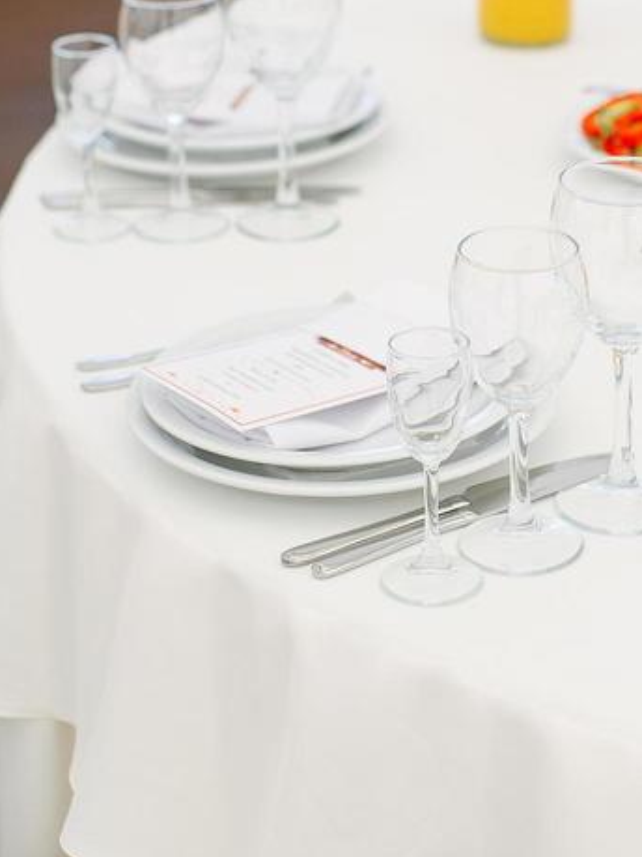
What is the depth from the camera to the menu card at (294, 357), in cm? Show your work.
Opposite edges: (158, 391), (443, 302)
True span across the view ≈ 19.4 cm
Span in the image = √((443 − 158)² + (391 − 302)²) = 299 px
Focal length ≈ 2160 px
Distance = focal length × true span / span in the image = 2160 × 19.4 / 299 = 140.1 cm
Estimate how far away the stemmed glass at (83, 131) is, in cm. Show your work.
Opposite edges: (84, 32), (89, 241)
True span across the view ≈ 16.8 cm
Span in the image = √((89 − 84)² + (241 − 32)²) = 209 px
Distance = focal length × true span / span in the image = 2160 × 16.8 / 209 = 173.6 cm
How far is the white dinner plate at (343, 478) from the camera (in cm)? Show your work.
Opposite edges: (138, 441), (506, 457)
True span across the view ≈ 22.5 cm
Span in the image = √((506 − 138)² + (457 − 441)²) = 368 px
Distance = focal length × true span / span in the image = 2160 × 22.5 / 368 = 132.1 cm
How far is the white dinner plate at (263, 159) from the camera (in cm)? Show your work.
Opposite edges: (100, 152), (382, 132)
True span across the view ≈ 23.9 cm
Span in the image = √((382 − 100)² + (152 − 132)²) = 283 px
Distance = focal length × true span / span in the image = 2160 × 23.9 / 283 = 182.4 cm
